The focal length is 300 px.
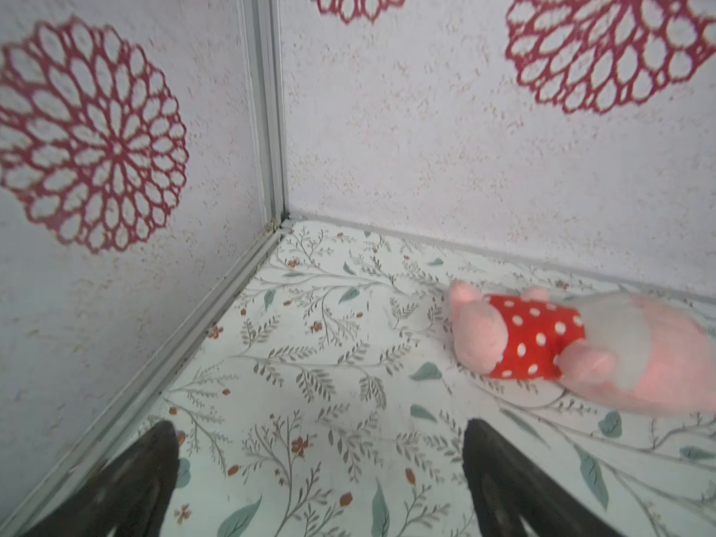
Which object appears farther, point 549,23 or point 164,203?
point 549,23

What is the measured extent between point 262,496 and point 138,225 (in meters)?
0.250

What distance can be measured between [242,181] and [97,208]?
0.214 metres

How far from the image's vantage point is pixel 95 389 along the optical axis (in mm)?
253

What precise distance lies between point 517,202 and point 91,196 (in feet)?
1.599

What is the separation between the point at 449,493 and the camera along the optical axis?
0.223m

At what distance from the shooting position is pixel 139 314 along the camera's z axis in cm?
28.9

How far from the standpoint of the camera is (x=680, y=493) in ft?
0.803

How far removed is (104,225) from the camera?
0.240 metres

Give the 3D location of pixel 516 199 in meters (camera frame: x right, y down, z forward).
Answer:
(0.212, -0.089, 0.437)

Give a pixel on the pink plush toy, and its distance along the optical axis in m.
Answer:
(571,344), 0.248 m

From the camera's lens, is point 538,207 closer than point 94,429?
No

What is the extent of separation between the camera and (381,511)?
0.209m

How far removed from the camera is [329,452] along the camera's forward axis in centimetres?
23.2

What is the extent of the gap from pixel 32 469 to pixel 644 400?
1.503 feet

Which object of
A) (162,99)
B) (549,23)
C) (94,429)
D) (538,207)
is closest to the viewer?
(94,429)

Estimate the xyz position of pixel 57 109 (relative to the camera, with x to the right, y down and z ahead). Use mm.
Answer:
(-216, -107, 190)

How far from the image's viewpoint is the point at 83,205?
22.0 cm
